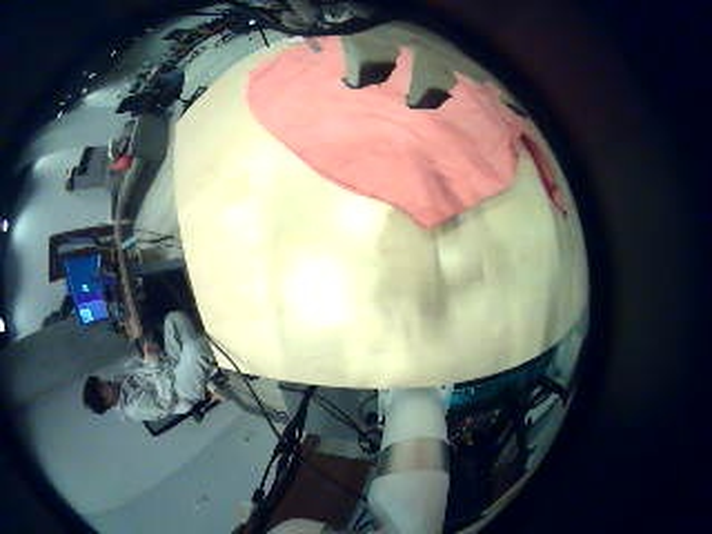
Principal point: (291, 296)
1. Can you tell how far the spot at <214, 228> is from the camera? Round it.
11 in
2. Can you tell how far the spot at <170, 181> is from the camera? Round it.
64 in
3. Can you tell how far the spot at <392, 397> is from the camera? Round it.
8 in
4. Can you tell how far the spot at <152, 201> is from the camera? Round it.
78 in
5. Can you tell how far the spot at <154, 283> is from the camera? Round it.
61 in
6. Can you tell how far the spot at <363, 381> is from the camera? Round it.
9 in
